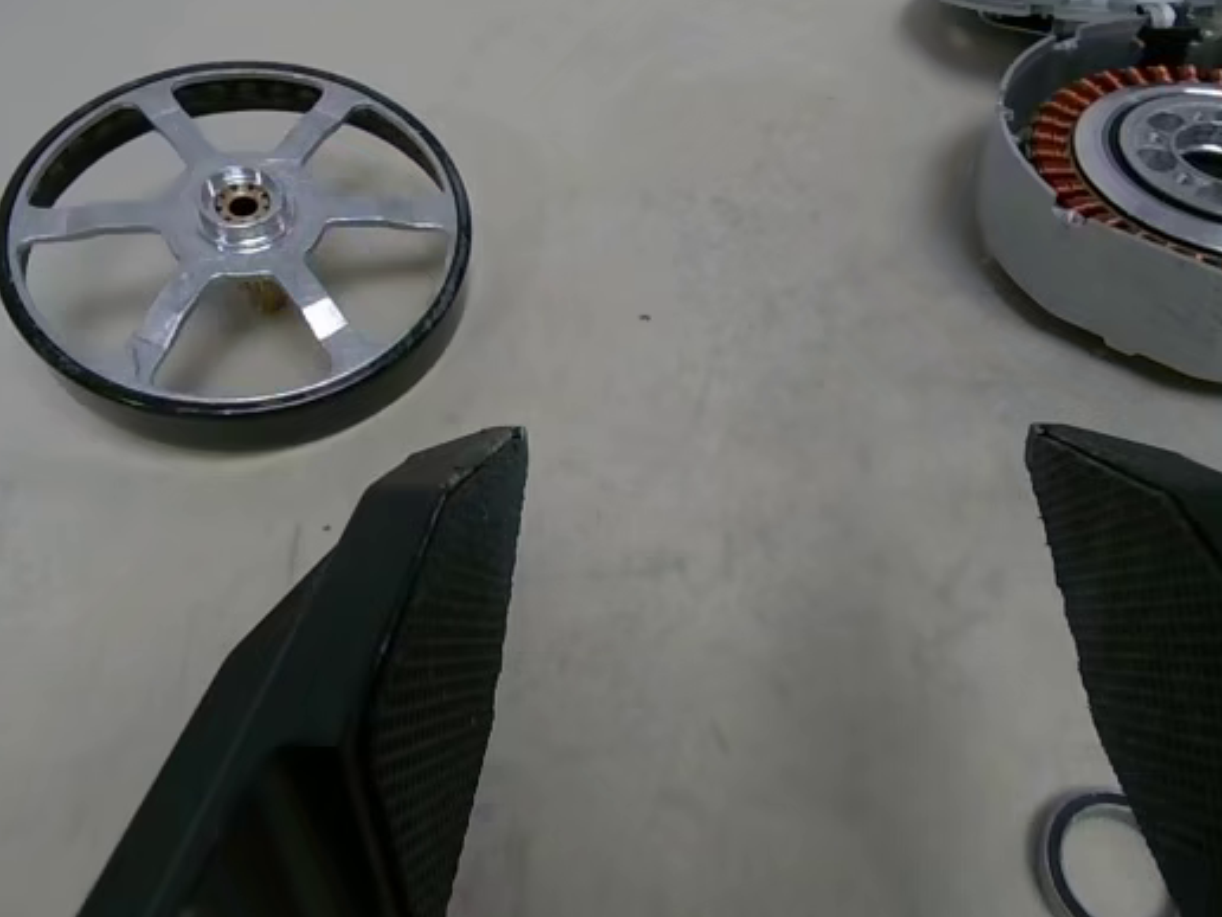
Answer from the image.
<question>Would you mind estimating how wide the shiny spoked rotor seen at [242, 214] is? (Unit: cm) Tell me briefly.</question>
<answer>The shiny spoked rotor seen at [242, 214] is roughly 7.0 centimetres across.</answer>
